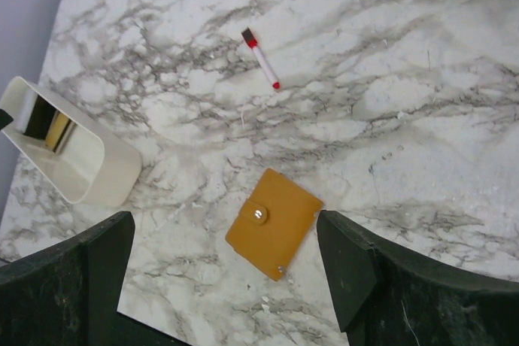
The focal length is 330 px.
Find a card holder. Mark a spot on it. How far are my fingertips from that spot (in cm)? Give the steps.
Where the fingertips would meet: at (225, 217), depth ≈ 14.9 cm
Card holder: at (272, 223), depth ≈ 37.3 cm
Forward = object depth − fingertip depth = 37.3 − 14.9 = 22.4 cm
Right of the fingertips ≈ 4.3 cm
Down from the fingertips ≈ 3.5 cm
Straight-line distance = √(forward² + right² + down²) = √(22.4² + 4.3² + 3.5²) = 23.1 cm
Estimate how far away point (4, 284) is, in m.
0.07
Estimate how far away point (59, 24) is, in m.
0.71
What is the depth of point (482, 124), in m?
0.31
